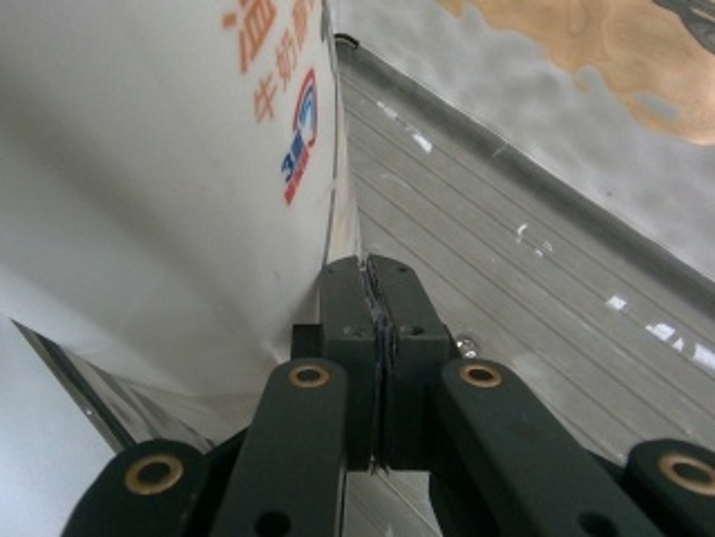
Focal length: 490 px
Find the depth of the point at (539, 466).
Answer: 5.5 cm
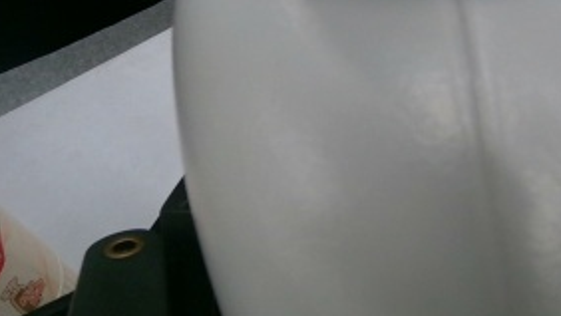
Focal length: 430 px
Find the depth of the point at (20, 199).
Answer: 35.8 cm
